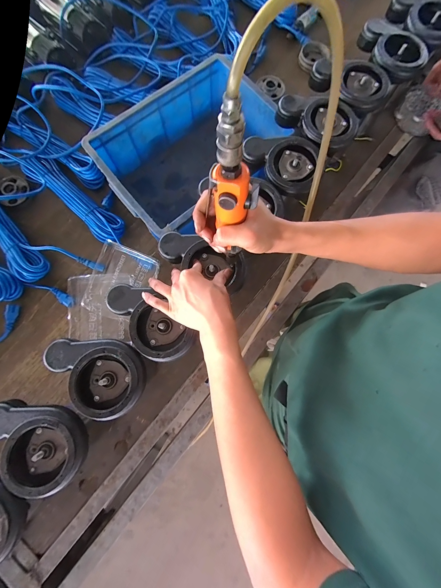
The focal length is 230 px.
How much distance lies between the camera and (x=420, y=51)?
530 millimetres

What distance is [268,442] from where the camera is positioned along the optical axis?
0.248 meters

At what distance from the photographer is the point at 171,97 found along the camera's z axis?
562 mm

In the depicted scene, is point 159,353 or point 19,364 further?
point 19,364

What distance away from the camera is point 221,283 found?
0.383 meters

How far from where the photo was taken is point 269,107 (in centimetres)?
54.9

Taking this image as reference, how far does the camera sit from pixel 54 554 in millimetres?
492

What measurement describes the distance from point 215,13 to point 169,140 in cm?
49.0

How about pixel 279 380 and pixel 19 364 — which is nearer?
pixel 279 380

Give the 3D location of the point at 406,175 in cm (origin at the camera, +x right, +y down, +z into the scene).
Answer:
(59.7, -38.0, 74.9)

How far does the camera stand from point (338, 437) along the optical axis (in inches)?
9.85

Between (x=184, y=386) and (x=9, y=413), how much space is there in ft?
1.017

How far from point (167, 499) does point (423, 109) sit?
6.312 feet

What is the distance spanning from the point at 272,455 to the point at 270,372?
260 mm

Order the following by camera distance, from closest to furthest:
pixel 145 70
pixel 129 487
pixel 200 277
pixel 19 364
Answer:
pixel 200 277 < pixel 19 364 < pixel 145 70 < pixel 129 487

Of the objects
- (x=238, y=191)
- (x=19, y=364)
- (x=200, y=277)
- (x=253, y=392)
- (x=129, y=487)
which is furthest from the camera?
(x=129, y=487)

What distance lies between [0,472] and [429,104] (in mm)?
1323

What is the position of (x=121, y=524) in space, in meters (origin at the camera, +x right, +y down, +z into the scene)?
(-0.213, 0.497, 0.505)

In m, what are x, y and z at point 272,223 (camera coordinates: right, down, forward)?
(0.067, -0.091, 0.299)

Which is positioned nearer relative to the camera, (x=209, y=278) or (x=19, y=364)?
(x=209, y=278)

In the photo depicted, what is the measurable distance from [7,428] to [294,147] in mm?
710

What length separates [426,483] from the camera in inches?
6.73

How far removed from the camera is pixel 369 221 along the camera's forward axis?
317mm
